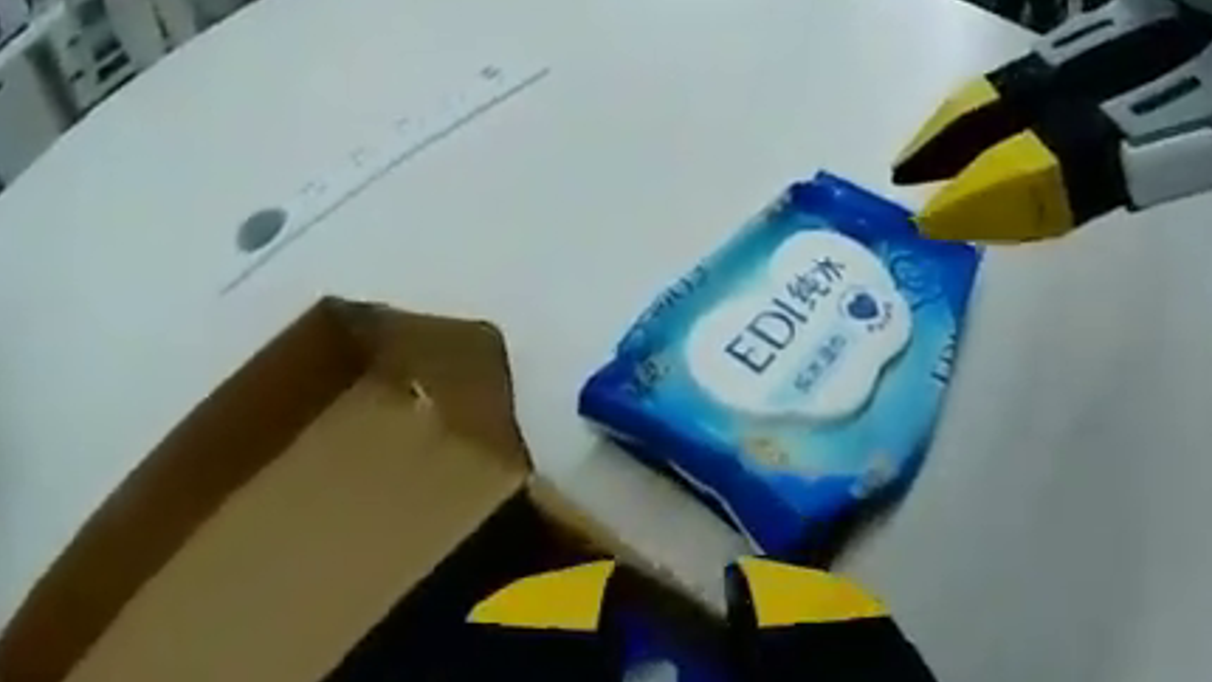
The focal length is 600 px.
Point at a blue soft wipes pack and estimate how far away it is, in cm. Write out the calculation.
Pixel: (787, 350)
Edges: (695, 269), (927, 444)
Size in pixels = √((927 - 695)² + (444 - 269)²) = 291 px
Physical size ≈ 11.9 cm
Depth = focal length · physical size / size in pixels = 600 · 11.9 / 291 = 24.5 cm
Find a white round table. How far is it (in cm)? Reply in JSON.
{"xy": [463, 54], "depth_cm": 45.8}
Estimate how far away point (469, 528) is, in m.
0.131
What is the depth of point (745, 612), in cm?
9.5
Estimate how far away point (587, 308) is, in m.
0.287
